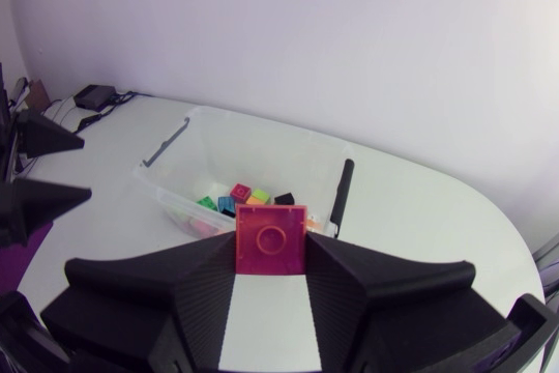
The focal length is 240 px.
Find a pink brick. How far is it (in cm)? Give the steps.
Position in the image: (270, 237)
Endpoints: (270, 275), (271, 205)
Apparent size = √((271 − 270)² + (275 − 205)²) = 70 px
Actual size ≈ 3.1 cm
Distance from the camera = focal length × actual size ÷ apparent size = 240 × 3.1 ÷ 70 = 10.6 cm
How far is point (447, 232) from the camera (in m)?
0.424
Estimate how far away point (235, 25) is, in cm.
49.9
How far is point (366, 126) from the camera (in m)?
0.581
